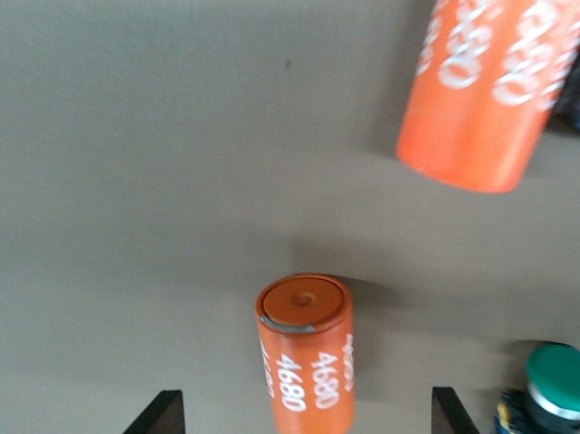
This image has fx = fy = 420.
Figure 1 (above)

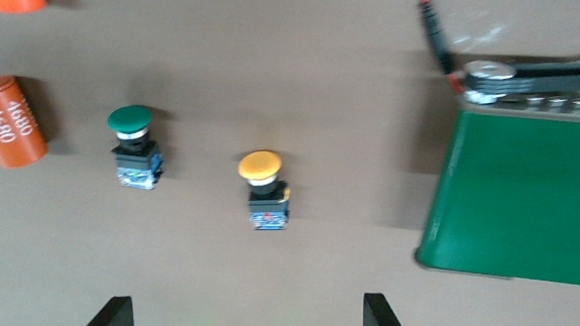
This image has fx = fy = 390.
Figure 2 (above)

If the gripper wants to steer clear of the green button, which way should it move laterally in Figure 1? Left
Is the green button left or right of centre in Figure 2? Left
